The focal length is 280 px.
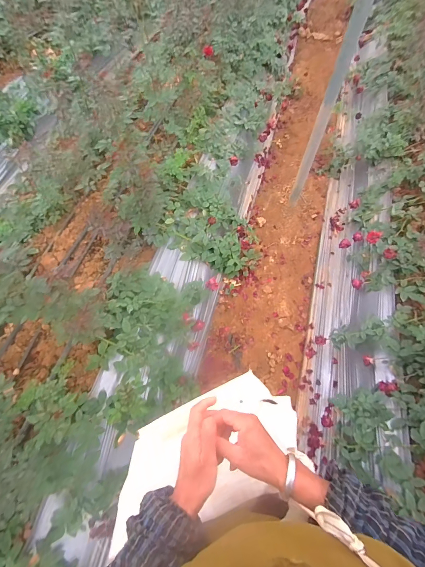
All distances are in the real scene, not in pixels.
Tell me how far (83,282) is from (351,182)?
1795 mm

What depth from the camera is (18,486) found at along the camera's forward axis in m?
0.728

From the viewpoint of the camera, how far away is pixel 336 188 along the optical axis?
6.264ft

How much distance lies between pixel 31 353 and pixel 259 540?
1.116 m

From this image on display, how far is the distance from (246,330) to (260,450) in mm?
1108

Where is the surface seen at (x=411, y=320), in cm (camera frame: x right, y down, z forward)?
(84.3, 15.6, 117.7)

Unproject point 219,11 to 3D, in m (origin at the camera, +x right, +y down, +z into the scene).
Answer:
(0.044, -1.701, 1.741)

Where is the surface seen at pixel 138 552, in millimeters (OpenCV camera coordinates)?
(-85, 307, 318)

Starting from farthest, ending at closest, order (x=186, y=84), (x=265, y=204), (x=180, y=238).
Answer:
(x=265, y=204)
(x=186, y=84)
(x=180, y=238)

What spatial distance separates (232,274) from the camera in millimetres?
1542

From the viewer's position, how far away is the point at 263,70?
7.254 ft

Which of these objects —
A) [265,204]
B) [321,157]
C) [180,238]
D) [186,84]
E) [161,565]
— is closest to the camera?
[161,565]

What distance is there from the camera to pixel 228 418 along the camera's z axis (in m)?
0.398

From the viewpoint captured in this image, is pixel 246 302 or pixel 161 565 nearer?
pixel 161 565

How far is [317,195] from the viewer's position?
6.398ft

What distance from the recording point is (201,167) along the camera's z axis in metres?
1.584

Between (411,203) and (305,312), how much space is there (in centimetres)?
84.4

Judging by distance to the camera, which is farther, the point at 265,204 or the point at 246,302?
the point at 265,204

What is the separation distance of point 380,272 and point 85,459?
4.883 ft

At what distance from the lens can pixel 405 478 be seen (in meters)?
0.942

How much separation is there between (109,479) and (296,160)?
219.6cm

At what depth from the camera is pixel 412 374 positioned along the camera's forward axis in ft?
3.690

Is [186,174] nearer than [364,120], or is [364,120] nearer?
[186,174]
